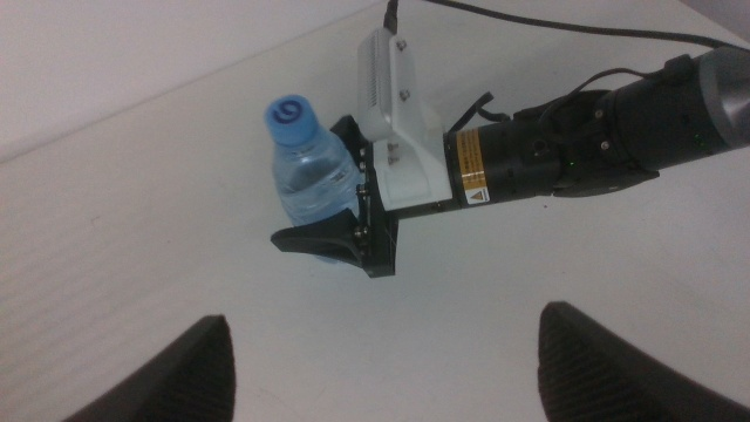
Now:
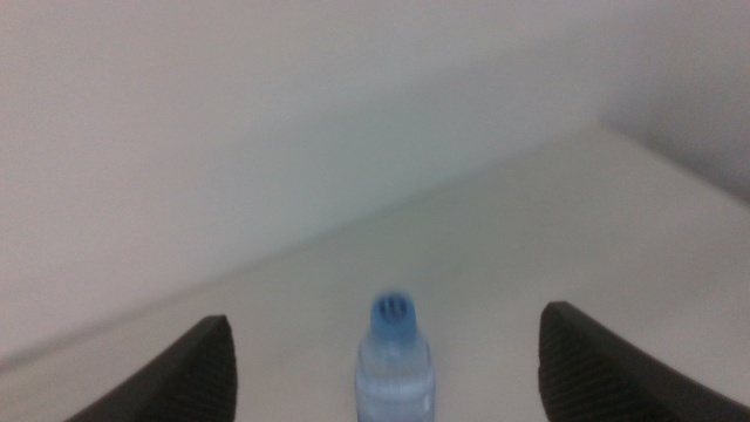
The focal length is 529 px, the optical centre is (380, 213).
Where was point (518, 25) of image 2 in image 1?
out of view
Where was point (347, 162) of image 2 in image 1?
out of view
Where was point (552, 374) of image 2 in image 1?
on the gripper
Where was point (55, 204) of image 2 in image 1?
out of view
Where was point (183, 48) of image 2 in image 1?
out of view
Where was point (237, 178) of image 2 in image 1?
out of view
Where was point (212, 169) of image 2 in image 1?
out of view
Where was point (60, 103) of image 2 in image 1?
out of view
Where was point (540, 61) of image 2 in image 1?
out of view
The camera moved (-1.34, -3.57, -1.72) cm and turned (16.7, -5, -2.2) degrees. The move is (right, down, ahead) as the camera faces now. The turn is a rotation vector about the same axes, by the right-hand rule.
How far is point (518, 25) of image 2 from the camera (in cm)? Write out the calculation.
Match in image 1: out of view, so can't triangulate
Depth by eye ~ 63.2 cm
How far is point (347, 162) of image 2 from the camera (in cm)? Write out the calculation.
Match in image 1: out of view, so can't triangulate
Depth by eye ~ 61.7 cm
